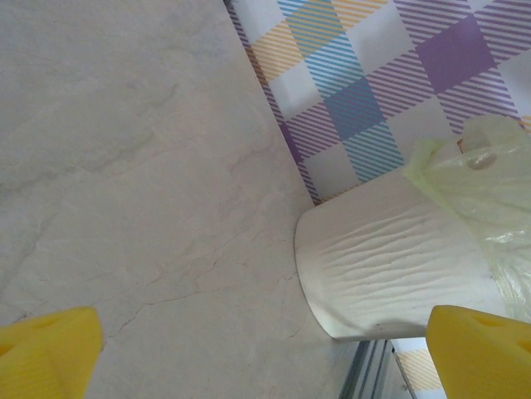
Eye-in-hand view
Is the thin yellowish bag @ (489, 191) beyond where the jaws end up after a 20 inches advance along their pointing direction? True or false?
false
What's the horizontal offset of the thin yellowish bag @ (489, 191) from the tool tip in this view? Report lengths in inches.
right: 9.2 inches
